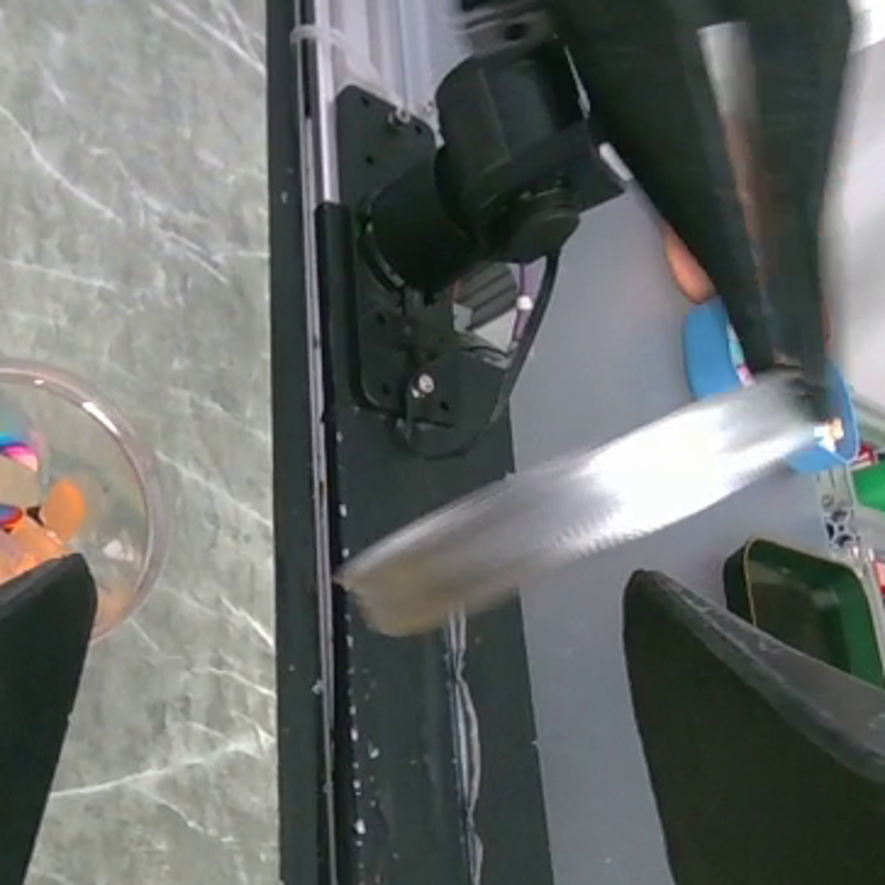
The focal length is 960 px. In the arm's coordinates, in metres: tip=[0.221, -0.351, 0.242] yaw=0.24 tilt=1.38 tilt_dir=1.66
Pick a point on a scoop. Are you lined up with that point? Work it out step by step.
Scoop: at (581, 505)
Spot straight below the gripper: (353, 590)
Gap right in the picture: about 0.011 m
Gap up in the picture: about 0.006 m
Picture right, in the arm's axes = (cos(yaw), sin(yaw)) = (cos(0.24), sin(0.24)) = (0.971, 0.238)
Picture up, in the arm's axes = (-sin(yaw), cos(yaw)) = (-0.238, 0.971)
Move = gap right * picture right + gap up * picture up = 0.011 * (0.971, 0.238) + 0.006 * (-0.238, 0.971) = (0.009, 0.008) m
Target = tip + move = (0.221, -0.351) + (0.009, 0.008) = (0.230, -0.343) m
Length of the move = sqrt(0.009^2 + 0.008^2) = 0.012 m
Lined up (within 0.02 m)? 0.012 < 0.02, so yes
